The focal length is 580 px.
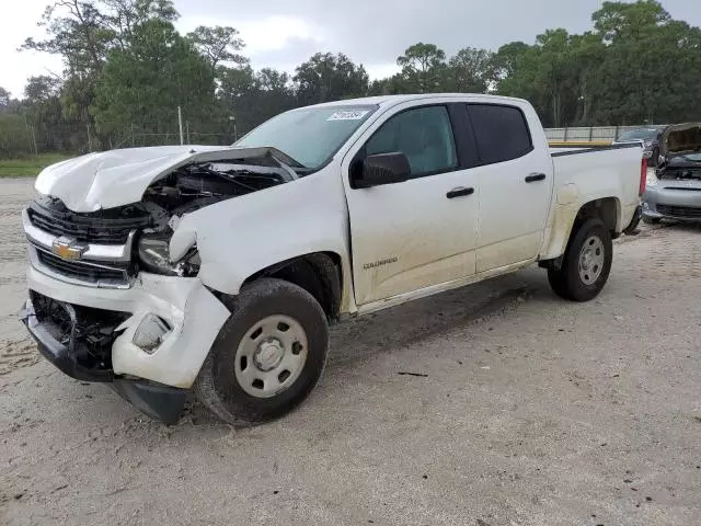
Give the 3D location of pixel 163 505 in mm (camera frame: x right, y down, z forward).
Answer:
(-865, 1123, 2705)

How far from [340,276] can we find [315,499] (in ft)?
4.73

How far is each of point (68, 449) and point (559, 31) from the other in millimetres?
81965

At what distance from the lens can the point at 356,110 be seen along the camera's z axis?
4227mm

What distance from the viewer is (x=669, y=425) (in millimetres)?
3340

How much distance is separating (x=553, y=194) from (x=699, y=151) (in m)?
6.53

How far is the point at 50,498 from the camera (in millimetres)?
2771

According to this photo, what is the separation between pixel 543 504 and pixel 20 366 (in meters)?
3.68

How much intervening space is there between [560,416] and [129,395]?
2.45 m

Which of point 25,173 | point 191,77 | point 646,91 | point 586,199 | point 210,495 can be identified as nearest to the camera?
point 210,495

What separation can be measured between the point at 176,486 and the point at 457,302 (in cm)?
359

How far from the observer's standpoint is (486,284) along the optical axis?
21.3 feet

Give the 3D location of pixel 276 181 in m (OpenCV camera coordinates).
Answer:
(-0.44, -0.49, 3.48)

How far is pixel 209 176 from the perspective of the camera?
3510 mm

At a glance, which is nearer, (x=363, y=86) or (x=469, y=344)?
(x=469, y=344)

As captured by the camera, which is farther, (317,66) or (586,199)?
(317,66)

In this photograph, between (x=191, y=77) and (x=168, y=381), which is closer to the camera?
(x=168, y=381)

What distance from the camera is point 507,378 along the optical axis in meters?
4.02

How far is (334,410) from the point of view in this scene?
141 inches

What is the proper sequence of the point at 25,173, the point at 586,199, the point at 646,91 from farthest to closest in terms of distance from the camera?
the point at 646,91
the point at 25,173
the point at 586,199

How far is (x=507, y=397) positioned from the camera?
373 centimetres

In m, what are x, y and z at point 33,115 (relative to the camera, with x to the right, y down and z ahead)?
(-23.84, -11.08, 43.94)

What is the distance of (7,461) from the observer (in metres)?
3.07
